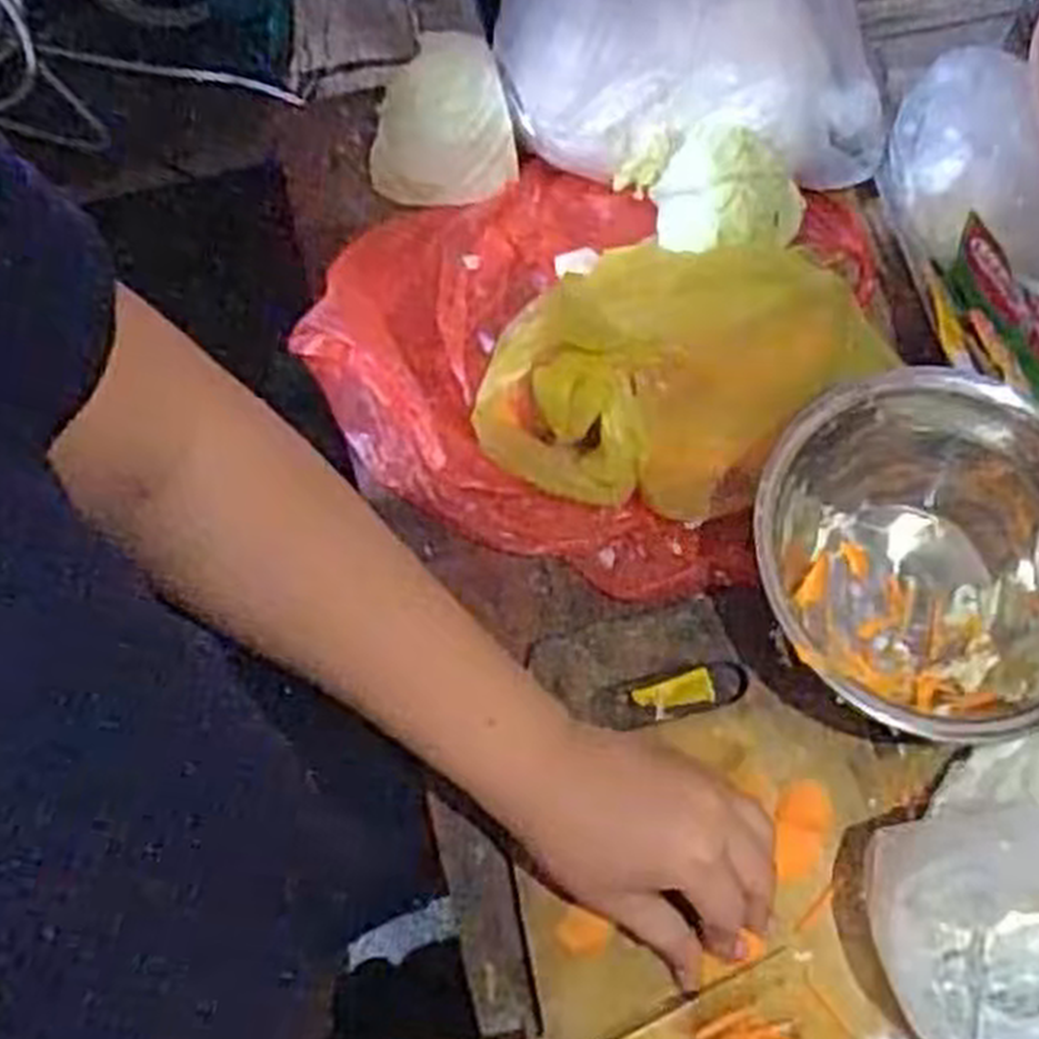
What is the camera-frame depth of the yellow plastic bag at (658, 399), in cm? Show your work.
Edge pixels: (486, 364), (898, 364)
Physical size parallel to the image plane ≈ 21.3 cm
Size in the image = 898 - 486 = 412 px
Focal length ≈ 1130 px
Distance from the camera = focal length * physical size / size in the image = 1130 * 21.3 / 412 = 58.4 cm
